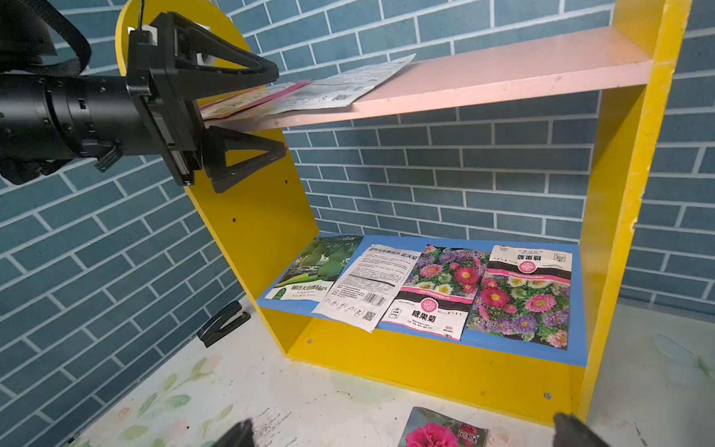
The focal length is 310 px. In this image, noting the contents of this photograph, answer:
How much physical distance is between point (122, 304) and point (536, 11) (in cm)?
90.4

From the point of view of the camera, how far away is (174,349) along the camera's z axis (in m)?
0.80

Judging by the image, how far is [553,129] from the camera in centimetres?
47.3

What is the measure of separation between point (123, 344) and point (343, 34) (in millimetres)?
751

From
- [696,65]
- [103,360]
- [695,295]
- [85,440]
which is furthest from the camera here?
[103,360]

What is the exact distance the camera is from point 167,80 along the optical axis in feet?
0.88

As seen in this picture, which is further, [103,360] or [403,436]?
[103,360]

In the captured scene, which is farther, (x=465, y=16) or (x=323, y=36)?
(x=323, y=36)

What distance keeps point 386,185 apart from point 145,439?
638 mm

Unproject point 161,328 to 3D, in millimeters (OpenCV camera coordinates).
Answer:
(-449, 233, 776)

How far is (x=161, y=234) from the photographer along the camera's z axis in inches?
29.86

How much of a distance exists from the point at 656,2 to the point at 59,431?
102.3 centimetres

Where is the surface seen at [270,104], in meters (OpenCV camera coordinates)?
(-0.092, -0.120, 0.373)

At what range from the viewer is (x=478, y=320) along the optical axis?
37.6cm

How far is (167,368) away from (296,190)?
45.1 centimetres

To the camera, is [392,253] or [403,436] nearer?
[403,436]

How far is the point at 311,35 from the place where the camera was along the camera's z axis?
672 mm

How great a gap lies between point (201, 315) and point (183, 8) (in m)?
0.64

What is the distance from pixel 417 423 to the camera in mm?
433

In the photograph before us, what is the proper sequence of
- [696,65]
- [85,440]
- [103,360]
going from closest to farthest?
[696,65]
[85,440]
[103,360]

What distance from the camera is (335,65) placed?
669 millimetres

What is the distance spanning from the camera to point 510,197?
0.57m

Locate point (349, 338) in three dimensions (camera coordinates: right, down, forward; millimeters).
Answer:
(-11, 211, 596)
